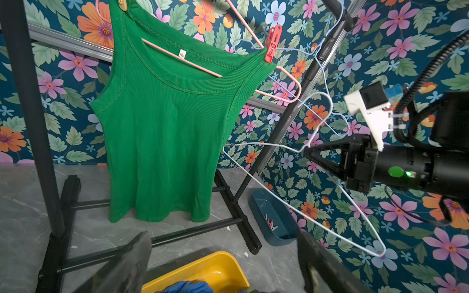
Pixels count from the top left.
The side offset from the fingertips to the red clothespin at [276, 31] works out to 9 centimeters to the right.
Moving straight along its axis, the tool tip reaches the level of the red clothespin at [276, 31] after 30 centimeters.
